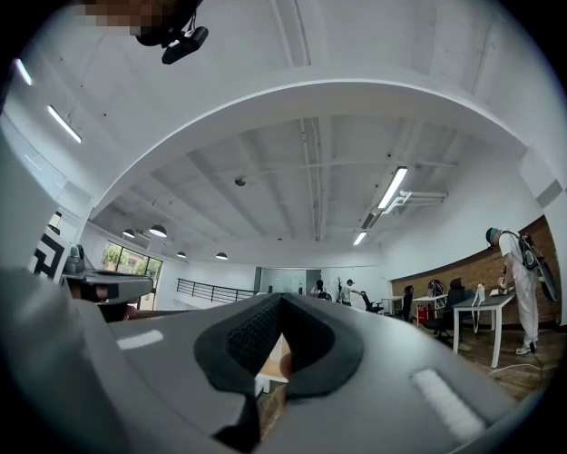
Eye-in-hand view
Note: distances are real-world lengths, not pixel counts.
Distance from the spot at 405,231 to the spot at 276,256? approximately 5.00 meters
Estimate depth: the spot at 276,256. approximately 5.99 meters
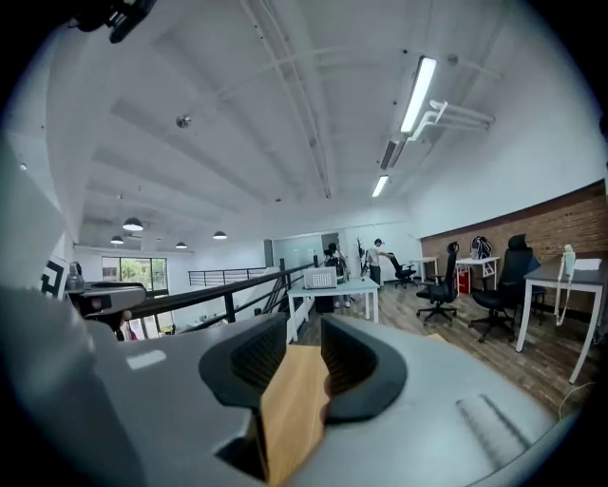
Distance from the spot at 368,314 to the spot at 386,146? approximately 3.41 meters
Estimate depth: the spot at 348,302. approximately 2.97 meters
